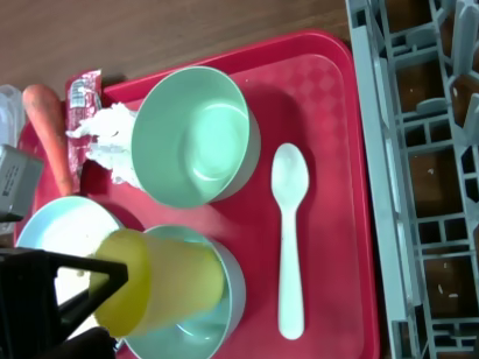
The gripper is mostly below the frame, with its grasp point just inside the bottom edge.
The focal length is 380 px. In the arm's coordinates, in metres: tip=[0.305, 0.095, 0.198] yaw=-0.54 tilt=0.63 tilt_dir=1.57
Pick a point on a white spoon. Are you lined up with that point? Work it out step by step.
White spoon: at (289, 163)
Where the gripper would land if lowered vertically: (389, 280)
Gap right in the picture ~ -0.078 m
Gap up in the picture ~ 0.093 m
Picture right, in the arm's axes = (cos(yaw), sin(yaw)) = (cos(-0.54), sin(-0.54)) = (0.858, -0.514)
Picture up, in the arm's axes = (-sin(yaw), cos(yaw)) = (0.514, 0.858)
Move = gap right * picture right + gap up * picture up = -0.078 * (0.858, -0.514) + 0.093 * (0.514, 0.858) = (-0.019, 0.120) m
Goal = tip + move = (0.305, 0.095) + (-0.019, 0.120) = (0.286, 0.215) m
Distance to move = sqrt((-0.019)**2 + 0.120**2) = 0.121 m
Lined up (within 0.02 m)? 0.121 >= 0.02, so no
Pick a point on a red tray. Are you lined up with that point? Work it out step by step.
Red tray: at (291, 74)
Where the gripper would land if lowered vertically: (389, 280)
Gap right in the picture ~ -0.081 m
Gap up in the picture ~ 0.178 m
Picture right, in the arm's axes = (cos(yaw), sin(yaw)) = (cos(-0.54), sin(-0.54)) = (0.858, -0.514)
Picture up, in the arm's axes = (-sin(yaw), cos(yaw)) = (0.514, 0.858)
Move = gap right * picture right + gap up * picture up = -0.081 * (0.858, -0.514) + 0.178 * (0.514, 0.858) = (0.022, 0.194) m
Goal = tip + move = (0.305, 0.095) + (0.022, 0.194) = (0.327, 0.289) m
Distance to move = sqrt(0.022**2 + 0.194**2) = 0.195 m
Lined up (within 0.02 m)? 0.195 >= 0.02, so no
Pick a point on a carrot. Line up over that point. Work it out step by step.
Carrot: at (43, 106)
Where the gripper would land if lowered vertically: (389, 280)
Gap right in the picture ~ -0.346 m
Gap up in the picture ~ 0.169 m
Picture right, in the arm's axes = (cos(yaw), sin(yaw)) = (cos(-0.54), sin(-0.54)) = (0.858, -0.514)
Picture up, in the arm's axes = (-sin(yaw), cos(yaw)) = (0.514, 0.858)
Move = gap right * picture right + gap up * picture up = -0.346 * (0.858, -0.514) + 0.169 * (0.514, 0.858) = (-0.210, 0.323) m
Goal = tip + move = (0.305, 0.095) + (-0.210, 0.323) = (0.095, 0.418) m
Distance to move = sqrt((-0.210)**2 + 0.323**2) = 0.385 m
Lined up to begin with (within 0.02 m)? 0.385 >= 0.02, so no
